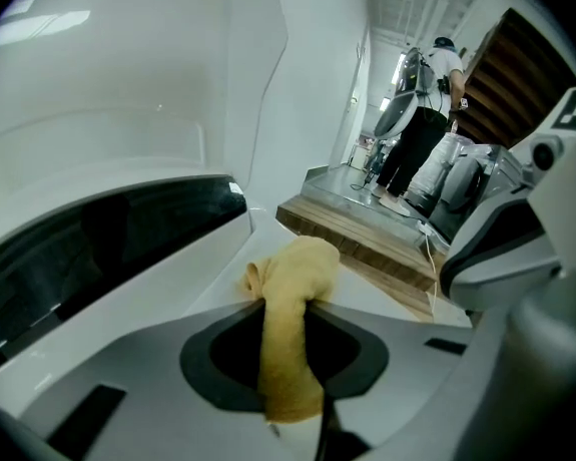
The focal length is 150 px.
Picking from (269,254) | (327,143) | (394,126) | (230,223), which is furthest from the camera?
(327,143)

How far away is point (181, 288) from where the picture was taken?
0.075 meters

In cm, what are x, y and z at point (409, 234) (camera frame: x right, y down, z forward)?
(85.8, 3.1, 92.1)

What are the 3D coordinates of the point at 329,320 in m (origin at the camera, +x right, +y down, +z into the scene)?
(0.021, 0.045, 0.070)

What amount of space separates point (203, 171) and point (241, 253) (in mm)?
82

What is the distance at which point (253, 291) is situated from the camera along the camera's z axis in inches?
4.27

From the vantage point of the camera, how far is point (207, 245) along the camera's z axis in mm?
94

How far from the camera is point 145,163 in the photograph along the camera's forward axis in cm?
9.5

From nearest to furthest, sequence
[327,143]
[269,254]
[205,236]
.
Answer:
[205,236] < [269,254] < [327,143]

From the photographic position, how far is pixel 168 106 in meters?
0.094

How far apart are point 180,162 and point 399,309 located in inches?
11.08

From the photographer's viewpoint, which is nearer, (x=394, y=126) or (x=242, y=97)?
(x=242, y=97)

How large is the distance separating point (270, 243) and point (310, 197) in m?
1.002

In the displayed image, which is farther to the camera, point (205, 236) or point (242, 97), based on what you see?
point (242, 97)

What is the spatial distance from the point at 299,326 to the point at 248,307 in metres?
0.032

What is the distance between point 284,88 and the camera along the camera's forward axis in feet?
1.380

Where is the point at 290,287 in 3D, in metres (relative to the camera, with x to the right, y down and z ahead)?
(0.002, 0.037, 0.097)

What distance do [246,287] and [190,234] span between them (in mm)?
60

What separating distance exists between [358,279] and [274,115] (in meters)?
0.581

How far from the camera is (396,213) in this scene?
41.95 inches

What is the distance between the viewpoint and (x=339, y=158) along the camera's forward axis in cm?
225.6

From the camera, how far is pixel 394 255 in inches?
29.19

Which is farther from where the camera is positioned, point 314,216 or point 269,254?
point 314,216
